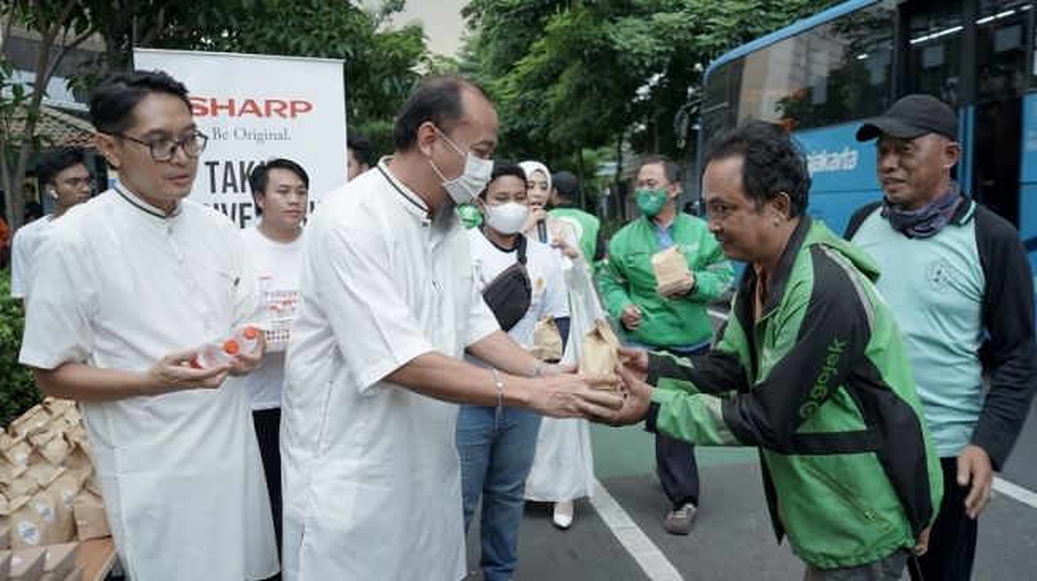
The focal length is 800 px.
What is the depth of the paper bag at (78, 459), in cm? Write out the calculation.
Edge pixels: (70, 446), (94, 473)
True span ≈ 12.7 cm
Apparent span = √((94 - 70)² + (473 - 446)²) = 36 px
Depth = focal length · true span / apparent span = 800 · 12.7 / 36 = 282.2 cm
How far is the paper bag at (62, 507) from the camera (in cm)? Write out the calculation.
Edge pixels: (62, 471), (66, 541)
True span ≈ 21.9 cm
Apparent span = √((66 - 62)² + (541 - 471)²) = 70 px
Depth = focal length · true span / apparent span = 800 · 21.9 / 70 = 250.3 cm
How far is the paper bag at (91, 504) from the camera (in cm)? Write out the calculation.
Edge pixels: (88, 477), (101, 537)
True span ≈ 19.4 cm
Apparent span = √((101 - 88)² + (537 - 477)²) = 61 px
Depth = focal length · true span / apparent span = 800 · 19.4 / 61 = 254.4 cm
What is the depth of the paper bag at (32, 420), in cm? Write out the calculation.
Edge pixels: (14, 435), (49, 411)
True span ≈ 16.6 cm
Apparent span = √((49 - 14)² + (435 - 411)²) = 42 px
Depth = focal length · true span / apparent span = 800 · 16.6 / 42 = 316.2 cm
